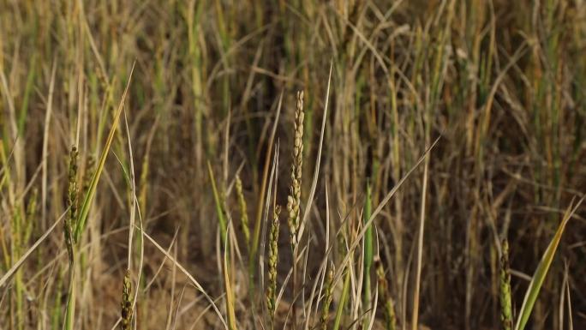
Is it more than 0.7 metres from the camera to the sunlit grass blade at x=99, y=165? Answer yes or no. yes
